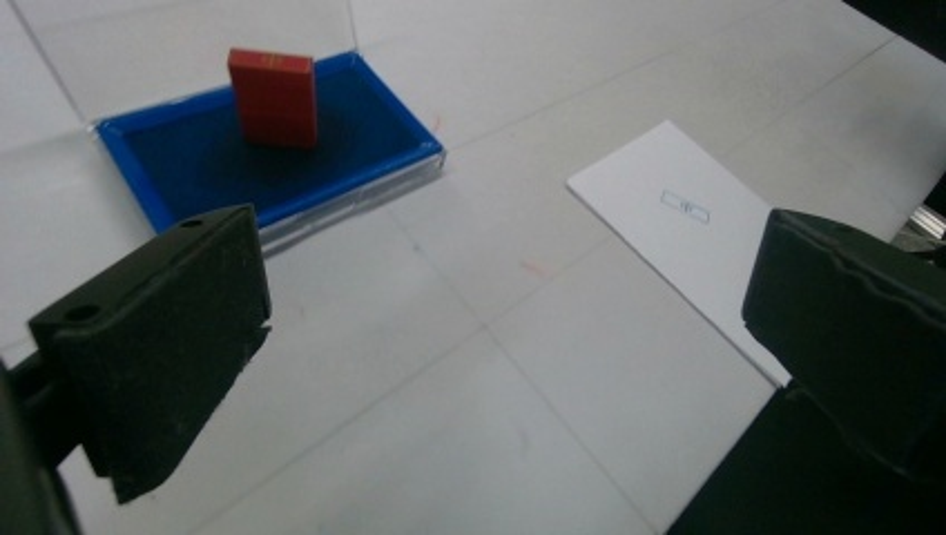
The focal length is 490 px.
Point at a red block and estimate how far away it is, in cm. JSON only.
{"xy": [273, 76], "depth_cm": 19.6}
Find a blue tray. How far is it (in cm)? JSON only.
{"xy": [195, 172], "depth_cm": 21.1}
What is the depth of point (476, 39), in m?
0.329
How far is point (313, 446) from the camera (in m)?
0.176
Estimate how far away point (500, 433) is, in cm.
19.4
